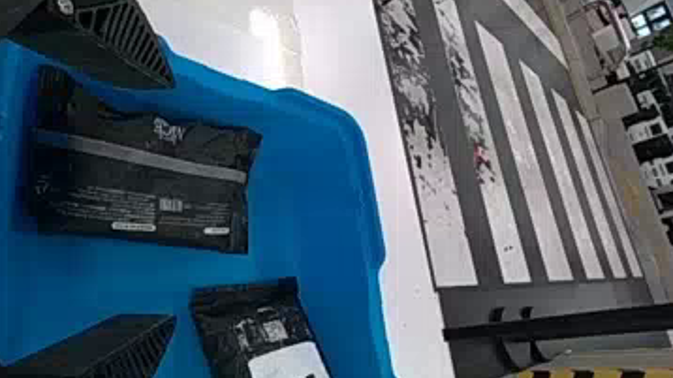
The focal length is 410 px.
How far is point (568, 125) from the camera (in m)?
4.62
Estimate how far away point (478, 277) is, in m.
2.14
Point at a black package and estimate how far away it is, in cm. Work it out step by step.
Location: (140, 177)
Opposite edges: (33, 147), (249, 172)
Size in the image = sqrt((249 - 33)^2 + (172 - 147)^2) = 217 px
Physical size ≈ 12.8 cm
Depth = focal length * physical size / size in the image = 410 * 12.8 / 217 = 24.2 cm
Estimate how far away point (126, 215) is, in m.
0.23
